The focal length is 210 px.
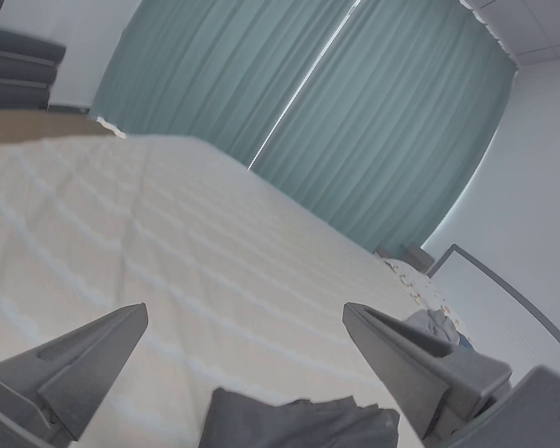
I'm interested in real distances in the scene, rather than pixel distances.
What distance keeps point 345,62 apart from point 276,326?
173.9cm

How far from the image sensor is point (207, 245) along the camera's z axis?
0.40 m

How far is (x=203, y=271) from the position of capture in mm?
331

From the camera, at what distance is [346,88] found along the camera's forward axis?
54.74 inches

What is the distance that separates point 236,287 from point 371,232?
1.70m

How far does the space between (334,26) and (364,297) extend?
1.77 m

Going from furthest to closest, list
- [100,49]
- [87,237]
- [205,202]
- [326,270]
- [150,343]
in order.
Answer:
[100,49], [326,270], [205,202], [87,237], [150,343]

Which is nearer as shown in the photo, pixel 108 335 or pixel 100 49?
pixel 108 335

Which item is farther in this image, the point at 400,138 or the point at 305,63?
the point at 400,138

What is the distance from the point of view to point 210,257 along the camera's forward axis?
1.220ft

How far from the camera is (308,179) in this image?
1.65m

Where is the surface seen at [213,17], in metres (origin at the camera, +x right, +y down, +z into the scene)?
(-0.450, -1.605, 1.156)

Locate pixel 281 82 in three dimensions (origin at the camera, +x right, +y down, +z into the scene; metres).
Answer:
(0.043, -1.033, 1.377)

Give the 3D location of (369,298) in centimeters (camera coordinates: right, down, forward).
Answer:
(31.9, 26.2, 72.7)

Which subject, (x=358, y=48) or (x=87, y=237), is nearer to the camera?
(x=87, y=237)

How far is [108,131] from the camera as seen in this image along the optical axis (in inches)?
56.21

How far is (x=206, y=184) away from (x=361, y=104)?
1.40 meters

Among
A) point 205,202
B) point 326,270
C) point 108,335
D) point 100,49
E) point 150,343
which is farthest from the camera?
point 100,49

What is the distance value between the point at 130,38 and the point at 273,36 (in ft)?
4.18

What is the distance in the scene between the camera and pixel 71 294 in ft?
0.49

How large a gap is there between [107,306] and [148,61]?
2007mm

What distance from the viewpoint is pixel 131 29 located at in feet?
3.65

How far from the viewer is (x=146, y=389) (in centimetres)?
14.4
